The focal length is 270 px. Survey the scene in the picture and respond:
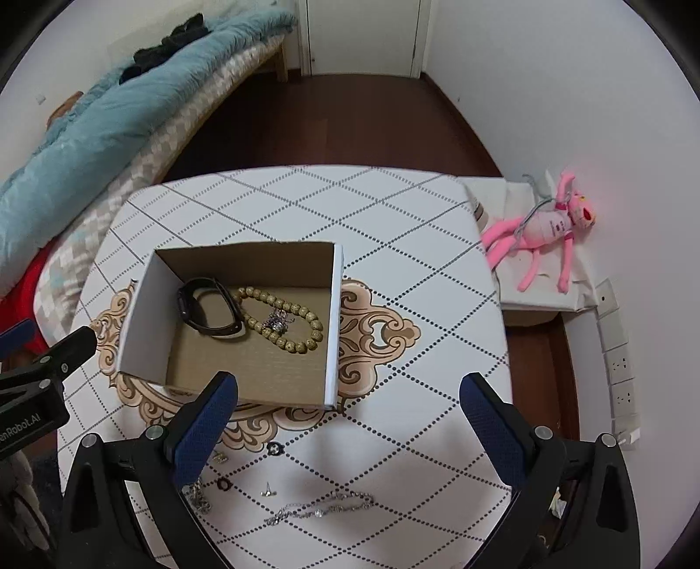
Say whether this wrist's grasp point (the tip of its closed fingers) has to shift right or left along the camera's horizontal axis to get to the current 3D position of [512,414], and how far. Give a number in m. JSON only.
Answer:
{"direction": "right", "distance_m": 0.052}

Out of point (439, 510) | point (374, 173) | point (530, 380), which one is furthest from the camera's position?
point (530, 380)

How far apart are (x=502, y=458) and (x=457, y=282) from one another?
0.222 metres

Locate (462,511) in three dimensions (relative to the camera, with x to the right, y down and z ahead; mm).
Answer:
(102, 190, 167)

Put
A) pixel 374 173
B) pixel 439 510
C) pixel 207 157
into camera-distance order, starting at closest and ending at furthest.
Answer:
1. pixel 439 510
2. pixel 374 173
3. pixel 207 157

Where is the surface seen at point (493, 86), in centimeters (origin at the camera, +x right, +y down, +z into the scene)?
(61.8, -90.0, 75.6)

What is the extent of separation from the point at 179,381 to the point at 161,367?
0.023 metres

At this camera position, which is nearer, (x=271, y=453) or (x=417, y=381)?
(x=271, y=453)

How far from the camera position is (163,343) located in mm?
213

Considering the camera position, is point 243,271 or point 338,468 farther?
point 243,271

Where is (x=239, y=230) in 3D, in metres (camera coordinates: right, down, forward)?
(-0.128, -0.078, 0.292)

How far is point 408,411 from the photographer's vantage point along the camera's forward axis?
0.211 meters

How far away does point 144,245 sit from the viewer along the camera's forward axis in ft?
0.941

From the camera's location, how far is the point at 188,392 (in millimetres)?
203

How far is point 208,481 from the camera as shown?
0.578 ft

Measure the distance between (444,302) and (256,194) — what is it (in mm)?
263

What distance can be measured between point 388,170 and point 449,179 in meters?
0.088

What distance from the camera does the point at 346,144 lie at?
42.14 inches

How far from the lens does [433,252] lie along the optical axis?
11.05 inches

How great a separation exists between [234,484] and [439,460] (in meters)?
0.179

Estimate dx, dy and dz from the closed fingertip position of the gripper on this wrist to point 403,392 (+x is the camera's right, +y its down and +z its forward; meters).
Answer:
(0.046, 0.045, 0.089)

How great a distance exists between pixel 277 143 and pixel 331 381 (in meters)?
1.237

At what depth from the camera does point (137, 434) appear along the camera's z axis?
0.611ft

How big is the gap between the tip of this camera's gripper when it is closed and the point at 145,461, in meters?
0.100

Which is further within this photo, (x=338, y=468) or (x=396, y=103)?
(x=396, y=103)

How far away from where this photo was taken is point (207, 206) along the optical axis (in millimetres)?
312

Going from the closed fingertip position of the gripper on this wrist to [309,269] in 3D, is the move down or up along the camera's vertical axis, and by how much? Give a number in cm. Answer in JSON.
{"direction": "up", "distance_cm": 6.0}
